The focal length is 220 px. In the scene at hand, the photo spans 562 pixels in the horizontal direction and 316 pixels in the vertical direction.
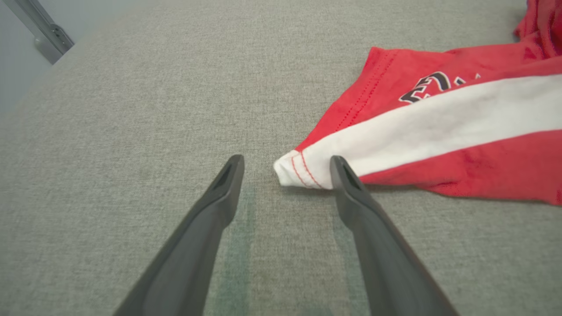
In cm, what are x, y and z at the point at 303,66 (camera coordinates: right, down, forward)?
(1.9, -7.0, 17.5)

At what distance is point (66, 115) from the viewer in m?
0.170

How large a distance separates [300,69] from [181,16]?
0.186 metres

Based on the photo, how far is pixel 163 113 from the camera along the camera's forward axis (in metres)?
0.159

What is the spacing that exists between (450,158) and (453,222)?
0.109 ft

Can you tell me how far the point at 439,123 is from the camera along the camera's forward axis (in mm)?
110

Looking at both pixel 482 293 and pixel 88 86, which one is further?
pixel 88 86

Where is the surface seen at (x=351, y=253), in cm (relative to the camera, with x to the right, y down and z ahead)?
(3.5, 5.0, 10.5)

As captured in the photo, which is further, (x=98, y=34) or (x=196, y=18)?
(x=98, y=34)

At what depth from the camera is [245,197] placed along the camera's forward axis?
121 mm

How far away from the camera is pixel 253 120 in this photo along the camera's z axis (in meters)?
0.148

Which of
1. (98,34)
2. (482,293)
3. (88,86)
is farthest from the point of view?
(98,34)

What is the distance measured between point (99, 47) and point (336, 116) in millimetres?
283

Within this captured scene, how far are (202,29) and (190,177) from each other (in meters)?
0.179

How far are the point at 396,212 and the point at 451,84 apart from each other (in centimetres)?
8.2

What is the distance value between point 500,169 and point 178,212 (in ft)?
0.561

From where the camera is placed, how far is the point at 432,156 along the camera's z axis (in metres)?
0.107

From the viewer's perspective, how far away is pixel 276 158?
0.432 feet

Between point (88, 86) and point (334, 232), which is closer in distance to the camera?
point (334, 232)

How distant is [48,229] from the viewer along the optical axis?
118mm

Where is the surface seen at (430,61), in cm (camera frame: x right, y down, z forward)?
(10.3, -6.2, 14.4)

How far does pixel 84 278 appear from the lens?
0.104m

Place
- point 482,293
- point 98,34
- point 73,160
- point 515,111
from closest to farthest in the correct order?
point 482,293, point 515,111, point 73,160, point 98,34
